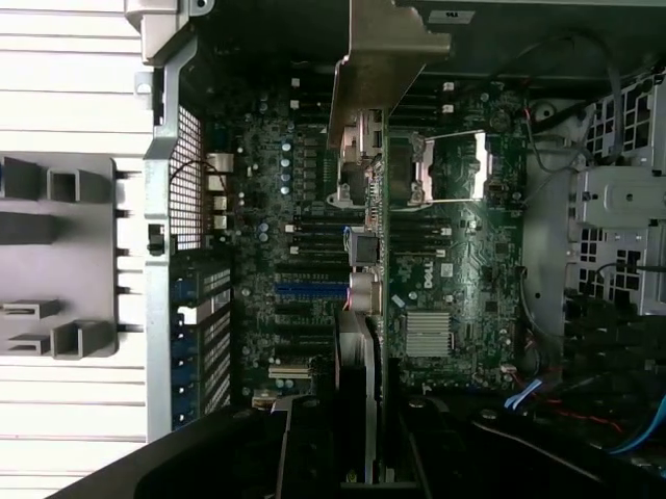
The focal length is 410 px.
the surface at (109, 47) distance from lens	40.8 cm
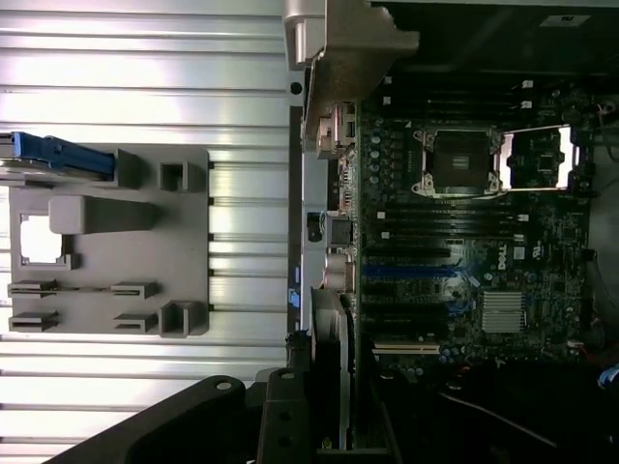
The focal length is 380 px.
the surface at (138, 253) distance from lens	41.9 cm
